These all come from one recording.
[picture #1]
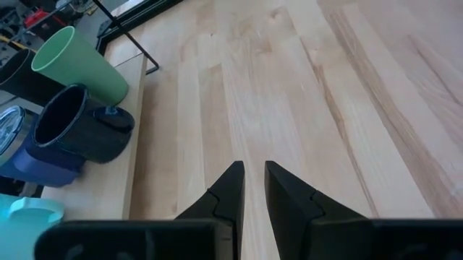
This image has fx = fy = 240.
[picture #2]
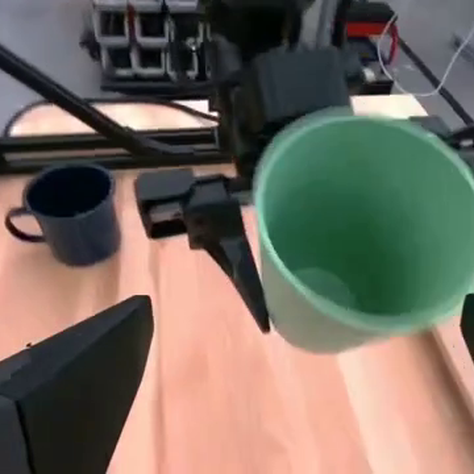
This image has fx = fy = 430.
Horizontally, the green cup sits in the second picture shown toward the right.
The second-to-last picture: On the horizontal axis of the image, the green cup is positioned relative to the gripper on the left.
